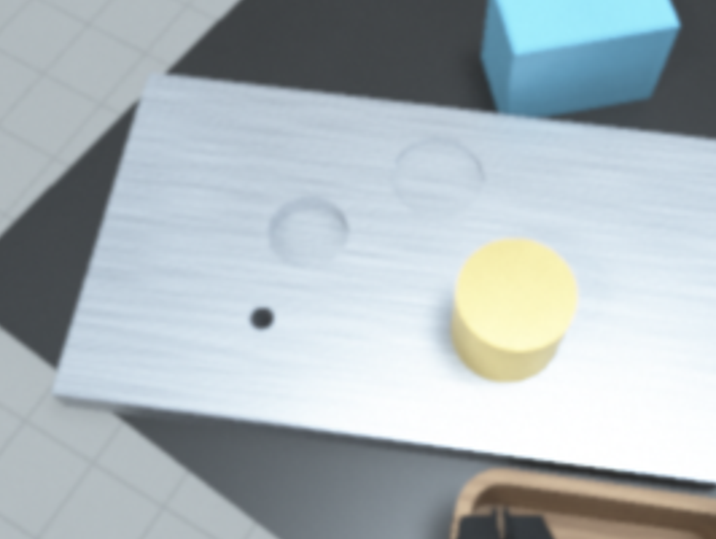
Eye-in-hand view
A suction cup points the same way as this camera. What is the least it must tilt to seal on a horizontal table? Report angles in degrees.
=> 26
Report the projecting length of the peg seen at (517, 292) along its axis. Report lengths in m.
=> 0.029
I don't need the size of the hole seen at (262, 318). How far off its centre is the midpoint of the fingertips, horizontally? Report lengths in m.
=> 0.101
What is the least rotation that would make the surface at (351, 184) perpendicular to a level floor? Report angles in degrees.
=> 90
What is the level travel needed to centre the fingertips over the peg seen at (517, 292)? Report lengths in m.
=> 0.083
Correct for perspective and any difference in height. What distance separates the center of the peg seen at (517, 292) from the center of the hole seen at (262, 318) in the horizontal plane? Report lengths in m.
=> 0.073
